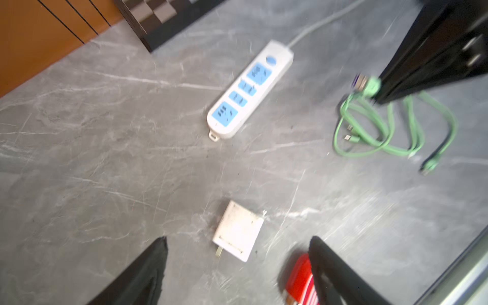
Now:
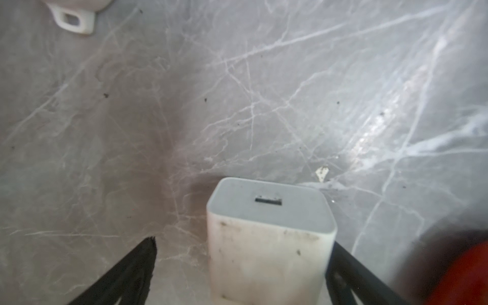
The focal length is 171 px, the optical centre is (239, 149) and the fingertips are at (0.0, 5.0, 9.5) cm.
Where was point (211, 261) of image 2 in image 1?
[223, 220]
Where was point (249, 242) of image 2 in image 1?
[239, 214]
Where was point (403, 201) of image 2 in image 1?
[285, 233]
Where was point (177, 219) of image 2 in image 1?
[203, 212]
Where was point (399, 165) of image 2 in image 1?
[286, 218]
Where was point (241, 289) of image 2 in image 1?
[228, 234]
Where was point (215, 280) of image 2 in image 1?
[220, 228]
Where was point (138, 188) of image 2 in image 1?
[195, 192]
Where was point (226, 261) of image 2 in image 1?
[228, 219]
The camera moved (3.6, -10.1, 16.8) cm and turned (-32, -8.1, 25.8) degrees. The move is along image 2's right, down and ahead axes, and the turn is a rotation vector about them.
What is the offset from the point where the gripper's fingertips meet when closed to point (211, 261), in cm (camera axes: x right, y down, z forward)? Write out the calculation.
Same point in image 1: (223, 220)
Lens distortion: small
Corrected for the turn = (223, 220) rotated by (32, 8.1, -25.8) degrees = (257, 118)
Shift in y = 118 - 261 = -143 px
Pixels from centre = 118 - 149 = -31 px
Depth = (focal length * move down - pixels from centre * move ahead) / shift = (171 * (-10.1) - (-31) * 16.8) / (-143) = (-1727.1 - (-520.8)) / (-143) = -1206.3 / (-143) = 8.4 cm
Right of the camera ≈ -1.3 cm
Down from the camera ≈ 5.2 cm
Offset = (right, down, depth) - fingertips = (-1.3, 5.2, 8.4) - (0.0, 5.0, 9.5) = (-1.3, 0.2, -1.1) cm
Between the fingers? yes
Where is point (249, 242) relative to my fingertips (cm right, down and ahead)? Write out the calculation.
Same point in image 1: (239, 214)
Lens distortion: small
Corrected for the turn = (239, 214) rotated by (32, 8.1, -25.8) degrees = (269, 107)
Shift in y = 107 - 242 = -135 px
Pixels from centre = 107 - 149 = -42 px
Depth = (focal length * move down - pixels from centre * move ahead) / shift = (171 * (-10.1) - (-42) * 16.8) / (-135) = (-1727.1 - (-705.6)) / (-135) = -1021.5 / (-135) = 7.6 cm
Right of the camera ≈ 0.5 cm
Down from the camera ≈ 3.8 cm
Offset = (right, down, depth) - fingertips = (0.5, 3.8, 7.6) - (0.0, 5.0, 9.5) = (0.5, -1.2, -1.9) cm
Between the fingers? no
